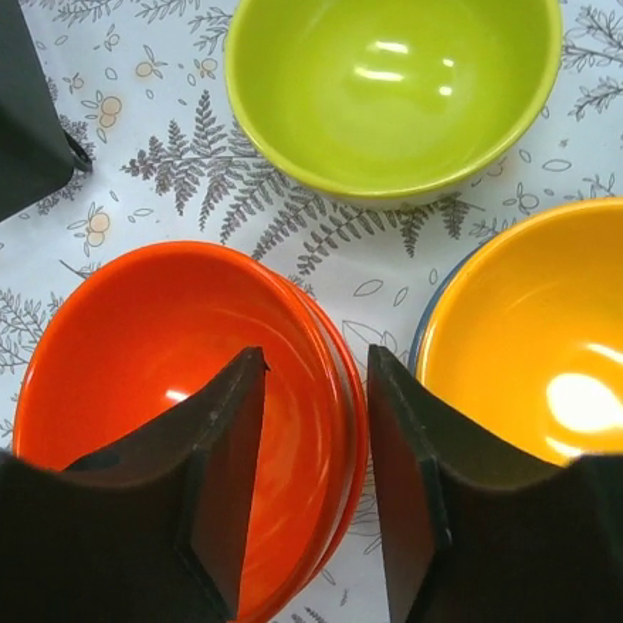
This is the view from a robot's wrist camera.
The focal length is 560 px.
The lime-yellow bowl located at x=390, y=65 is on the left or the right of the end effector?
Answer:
Right.
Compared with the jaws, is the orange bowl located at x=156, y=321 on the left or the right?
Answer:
Left.
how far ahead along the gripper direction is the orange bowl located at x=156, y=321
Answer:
Approx. 0.034 metres.
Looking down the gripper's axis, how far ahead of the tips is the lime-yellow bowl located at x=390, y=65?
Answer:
Approx. 0.124 metres.
